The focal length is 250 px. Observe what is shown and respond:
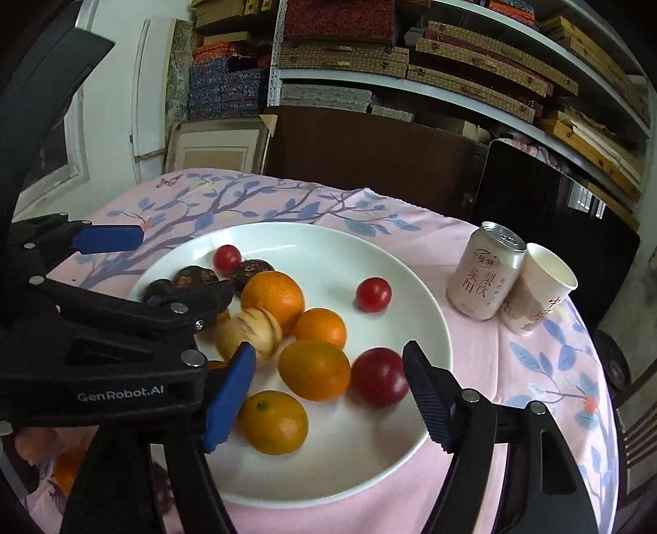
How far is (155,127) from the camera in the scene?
0.933 metres

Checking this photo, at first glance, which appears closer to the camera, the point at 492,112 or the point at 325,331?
the point at 325,331

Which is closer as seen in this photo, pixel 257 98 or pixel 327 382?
pixel 327 382

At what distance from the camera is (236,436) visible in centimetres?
12.3

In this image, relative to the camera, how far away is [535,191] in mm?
640

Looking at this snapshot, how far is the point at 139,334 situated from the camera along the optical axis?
0.064 metres

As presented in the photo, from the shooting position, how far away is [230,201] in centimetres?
37.4

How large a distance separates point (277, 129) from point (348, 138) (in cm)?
31.6

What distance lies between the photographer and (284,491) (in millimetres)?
90

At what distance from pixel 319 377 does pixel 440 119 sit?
1.092 m

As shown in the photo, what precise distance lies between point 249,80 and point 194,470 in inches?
53.93

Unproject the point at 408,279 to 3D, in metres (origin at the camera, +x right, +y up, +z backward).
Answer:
(0.071, 0.001, -0.221)

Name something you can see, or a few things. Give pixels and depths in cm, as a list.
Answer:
- orange fruit [314, 370]: 12.0 cm
- paper cup [538, 288]: 18.0 cm
- pink drink can [483, 273]: 20.5 cm
- white plate [329, 240]: 26.4 cm

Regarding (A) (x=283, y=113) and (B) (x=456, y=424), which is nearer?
(B) (x=456, y=424)

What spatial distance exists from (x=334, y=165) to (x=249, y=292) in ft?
2.987

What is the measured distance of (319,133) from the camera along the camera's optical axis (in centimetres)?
89.9

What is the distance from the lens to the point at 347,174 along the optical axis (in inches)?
37.37

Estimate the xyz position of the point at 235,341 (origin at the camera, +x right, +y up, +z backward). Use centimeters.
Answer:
(-5.4, -3.5, -13.4)
